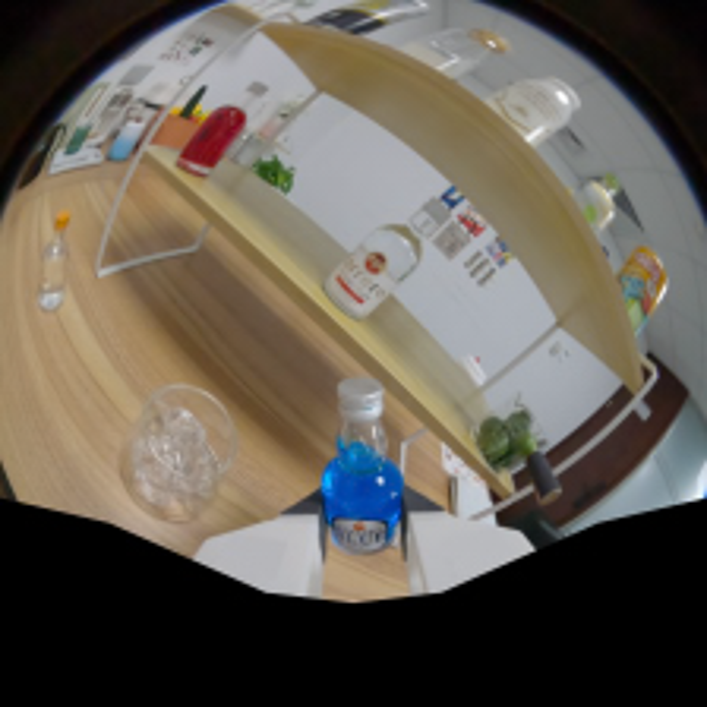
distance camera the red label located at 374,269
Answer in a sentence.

That's 16.4 centimeters.

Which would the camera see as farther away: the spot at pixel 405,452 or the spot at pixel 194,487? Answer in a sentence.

The farther one is the spot at pixel 405,452.

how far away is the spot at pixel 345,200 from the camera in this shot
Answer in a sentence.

The spot at pixel 345,200 sits about 175.9 centimeters away.

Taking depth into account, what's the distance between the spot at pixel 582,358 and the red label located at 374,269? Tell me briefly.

Just about 264.3 centimeters.

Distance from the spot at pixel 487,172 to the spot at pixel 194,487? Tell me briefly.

30.4 centimeters

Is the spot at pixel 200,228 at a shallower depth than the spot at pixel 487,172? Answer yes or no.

No.

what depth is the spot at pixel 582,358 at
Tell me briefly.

Roughly 183.5 centimeters from the viewpoint.

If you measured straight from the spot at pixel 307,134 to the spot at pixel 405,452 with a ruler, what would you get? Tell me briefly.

Close to 197.0 centimeters.

